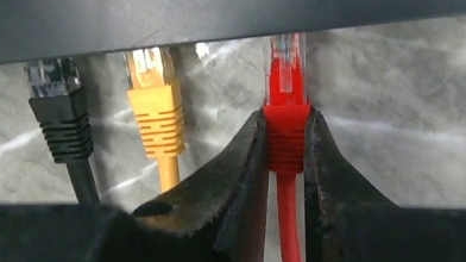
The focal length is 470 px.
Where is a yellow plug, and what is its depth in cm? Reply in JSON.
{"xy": [156, 91], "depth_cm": 13.5}
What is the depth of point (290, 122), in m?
0.134
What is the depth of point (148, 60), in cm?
13.4
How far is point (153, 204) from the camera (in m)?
0.076
